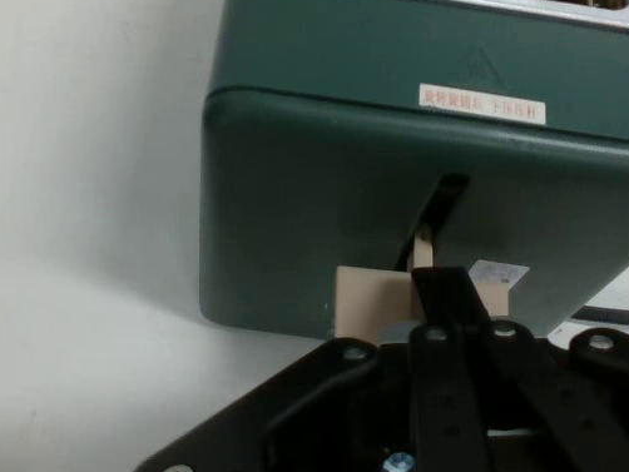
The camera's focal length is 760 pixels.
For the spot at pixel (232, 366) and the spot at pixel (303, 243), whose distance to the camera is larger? spot at pixel (232, 366)
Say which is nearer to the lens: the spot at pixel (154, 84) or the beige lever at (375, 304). beige lever at (375, 304)
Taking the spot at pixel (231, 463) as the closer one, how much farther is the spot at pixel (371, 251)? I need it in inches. 4.5
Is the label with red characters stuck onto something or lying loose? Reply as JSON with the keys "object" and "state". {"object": "label with red characters", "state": "stuck on"}
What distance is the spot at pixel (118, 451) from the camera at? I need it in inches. 11.2
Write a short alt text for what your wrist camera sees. A black robot gripper reaches toward a beige lever on the side of a dark green appliance resting on a white surface.
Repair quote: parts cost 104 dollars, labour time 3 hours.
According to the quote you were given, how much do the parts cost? 104 dollars
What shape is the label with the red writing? The label is a long, thin rectangle.
